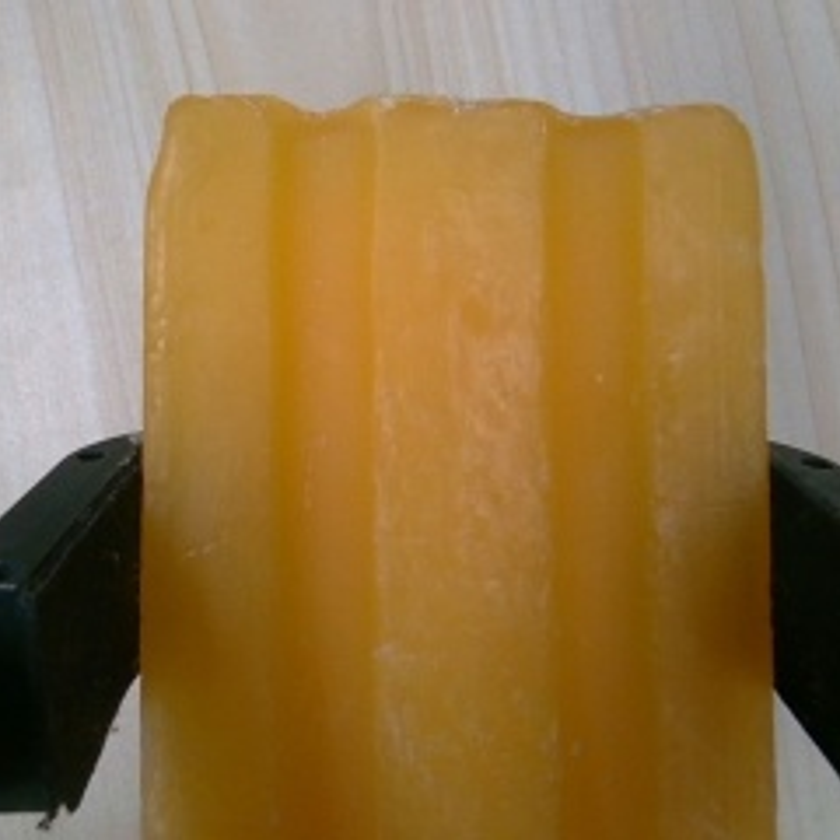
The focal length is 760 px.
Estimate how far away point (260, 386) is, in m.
0.08
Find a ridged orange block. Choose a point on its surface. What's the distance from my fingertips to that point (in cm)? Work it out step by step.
Where the fingertips would meet: pixel (423, 463), depth ≈ 11.2 cm
Ridged orange block: pixel (460, 635), depth ≈ 7.5 cm
Ahead = object depth - fingertip depth = 7.5 - 11.2 = -3.7 cm
Right of the fingertips ≈ 0.1 cm
Down from the fingertips ≈ 1.5 cm
Distance = √(ahead² + right² + down²) = √((-3.7)² + 0.1² + 1.5²) = 4.0 cm
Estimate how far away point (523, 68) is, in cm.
17.3
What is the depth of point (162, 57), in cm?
17.1
